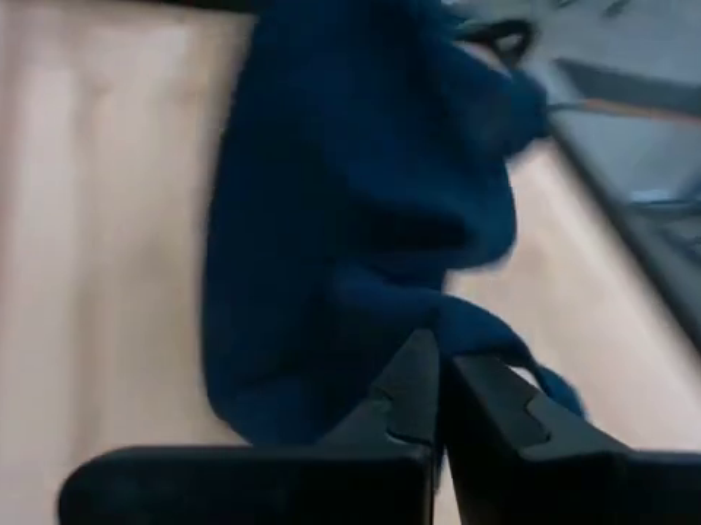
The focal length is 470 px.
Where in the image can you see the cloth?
[351, 220]

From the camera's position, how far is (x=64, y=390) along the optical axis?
28.2 cm

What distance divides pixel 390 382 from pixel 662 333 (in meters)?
0.455

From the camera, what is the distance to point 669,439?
1.161ft

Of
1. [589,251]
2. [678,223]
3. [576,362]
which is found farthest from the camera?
[678,223]

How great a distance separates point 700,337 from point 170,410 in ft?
1.524

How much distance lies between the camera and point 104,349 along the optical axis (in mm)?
300

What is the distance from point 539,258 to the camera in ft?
1.446

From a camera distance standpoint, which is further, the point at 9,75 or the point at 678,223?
the point at 678,223

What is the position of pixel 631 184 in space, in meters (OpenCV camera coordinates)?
(1.327, -0.370, 2.103)

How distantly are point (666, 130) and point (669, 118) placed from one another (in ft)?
0.531

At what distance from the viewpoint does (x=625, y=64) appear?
2.870 metres

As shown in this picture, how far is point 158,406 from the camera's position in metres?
0.287

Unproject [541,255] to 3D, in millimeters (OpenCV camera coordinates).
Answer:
(185, -6, 443)

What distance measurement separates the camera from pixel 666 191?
2140 millimetres

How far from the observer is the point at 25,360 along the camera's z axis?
11.27 inches

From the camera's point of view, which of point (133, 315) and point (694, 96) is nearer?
point (133, 315)

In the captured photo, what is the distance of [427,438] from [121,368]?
0.281 meters
